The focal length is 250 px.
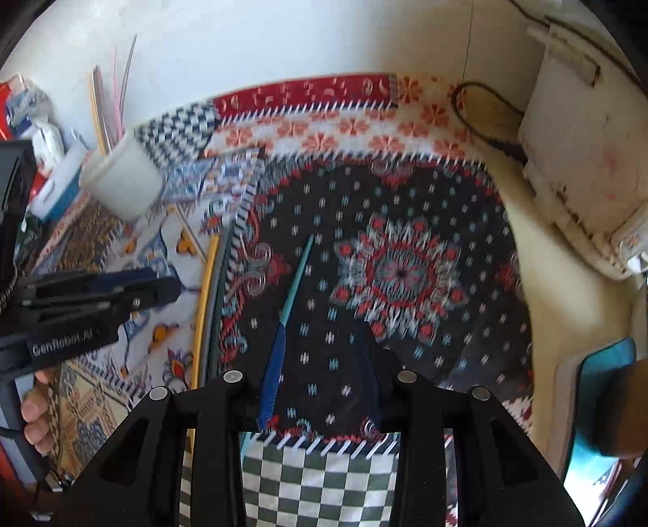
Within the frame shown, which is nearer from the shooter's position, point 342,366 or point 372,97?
point 342,366

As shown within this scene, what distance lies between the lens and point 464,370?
14.2 cm

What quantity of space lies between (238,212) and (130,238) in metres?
0.152

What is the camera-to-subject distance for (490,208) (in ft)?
0.631

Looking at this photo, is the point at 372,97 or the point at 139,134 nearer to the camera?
the point at 372,97

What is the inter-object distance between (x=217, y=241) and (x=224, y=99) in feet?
0.746

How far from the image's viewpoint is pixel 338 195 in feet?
0.715

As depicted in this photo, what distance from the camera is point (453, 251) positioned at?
180 millimetres

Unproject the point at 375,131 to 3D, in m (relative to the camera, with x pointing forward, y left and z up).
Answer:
(0.253, -0.067, 0.156)

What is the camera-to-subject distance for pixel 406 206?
0.204 metres

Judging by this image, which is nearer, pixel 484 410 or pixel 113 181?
pixel 484 410

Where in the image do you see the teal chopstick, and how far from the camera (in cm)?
(297,279), 18.9 cm

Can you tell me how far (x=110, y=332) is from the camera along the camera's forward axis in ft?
0.290

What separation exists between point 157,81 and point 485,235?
18.47 inches

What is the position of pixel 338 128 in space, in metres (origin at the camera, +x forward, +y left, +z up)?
(0.261, -0.026, 0.163)

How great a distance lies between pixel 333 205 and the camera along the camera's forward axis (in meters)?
0.214

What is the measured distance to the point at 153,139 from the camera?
32.8cm

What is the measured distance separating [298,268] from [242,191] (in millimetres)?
108
